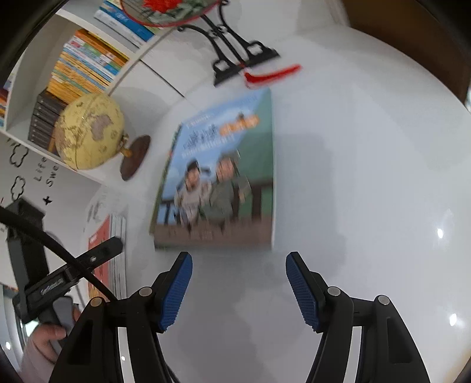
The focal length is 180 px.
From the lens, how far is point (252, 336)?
146 mm

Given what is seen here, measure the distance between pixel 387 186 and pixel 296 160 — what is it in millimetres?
100

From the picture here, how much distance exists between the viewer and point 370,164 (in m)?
0.138

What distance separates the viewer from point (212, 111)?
25.7cm

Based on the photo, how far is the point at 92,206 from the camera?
0.593 m

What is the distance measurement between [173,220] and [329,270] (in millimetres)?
185

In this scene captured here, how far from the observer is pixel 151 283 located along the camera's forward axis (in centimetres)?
24.4

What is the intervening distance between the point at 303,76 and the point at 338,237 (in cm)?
24.7

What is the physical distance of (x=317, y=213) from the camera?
0.511 feet

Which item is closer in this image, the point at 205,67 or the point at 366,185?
the point at 366,185

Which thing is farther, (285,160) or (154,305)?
(285,160)

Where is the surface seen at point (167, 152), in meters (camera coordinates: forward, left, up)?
(0.339, 0.144, 0.114)

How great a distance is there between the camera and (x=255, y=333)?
0.146m

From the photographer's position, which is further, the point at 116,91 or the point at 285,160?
the point at 116,91

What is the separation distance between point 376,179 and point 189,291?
0.238 metres

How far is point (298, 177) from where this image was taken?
17.6 cm

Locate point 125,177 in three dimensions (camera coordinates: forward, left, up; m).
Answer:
(0.412, 0.298, 0.083)
